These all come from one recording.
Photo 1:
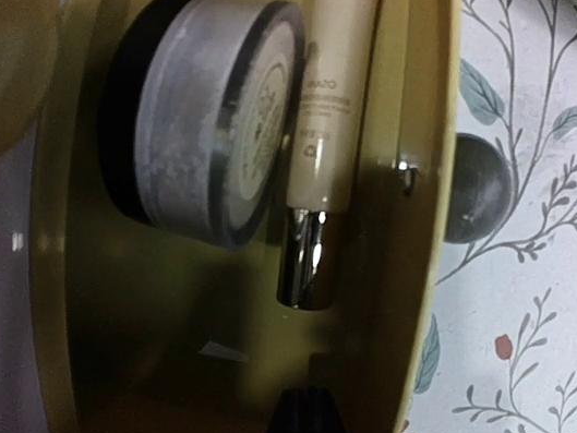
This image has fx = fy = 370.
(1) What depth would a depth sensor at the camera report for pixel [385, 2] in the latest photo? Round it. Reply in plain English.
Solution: The camera is separated from pixel [385, 2] in the latest photo by 0.11 m.
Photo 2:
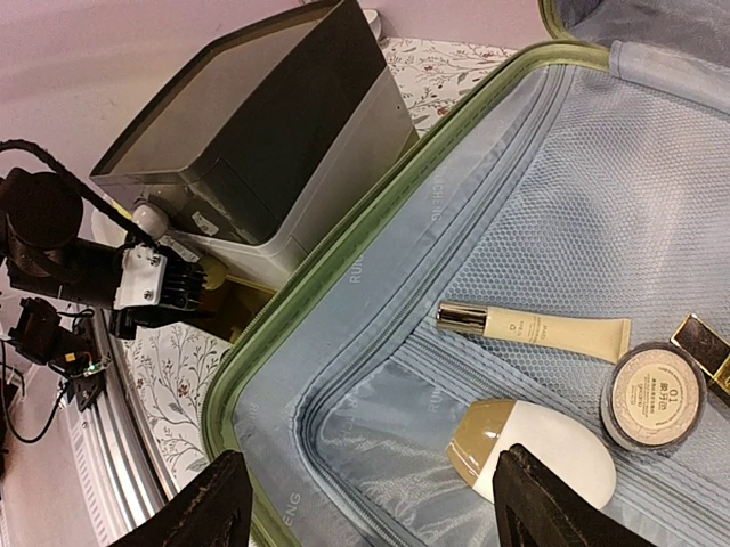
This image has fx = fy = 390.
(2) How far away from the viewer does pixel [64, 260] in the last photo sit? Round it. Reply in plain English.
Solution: The camera is separated from pixel [64, 260] in the last photo by 0.23 m.
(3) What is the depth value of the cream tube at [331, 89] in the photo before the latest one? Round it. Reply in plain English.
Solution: The camera's distance to the cream tube at [331, 89] in the photo before the latest one comes out to 0.10 m.
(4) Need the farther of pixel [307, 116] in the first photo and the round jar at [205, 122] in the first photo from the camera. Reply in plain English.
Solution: Depth comparison of pixel [307, 116] in the first photo and the round jar at [205, 122] in the first photo: the farther is pixel [307, 116] in the first photo.
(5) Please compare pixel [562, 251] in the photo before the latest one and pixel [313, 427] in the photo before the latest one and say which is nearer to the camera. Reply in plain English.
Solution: In the comparison between pixel [562, 251] in the photo before the latest one and pixel [313, 427] in the photo before the latest one, the closer to the camera is pixel [313, 427] in the photo before the latest one.
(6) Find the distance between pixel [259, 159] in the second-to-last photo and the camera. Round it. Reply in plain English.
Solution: Pixel [259, 159] in the second-to-last photo sits 0.09 m from the camera.
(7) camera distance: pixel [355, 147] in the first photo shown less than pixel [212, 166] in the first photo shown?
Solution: nope
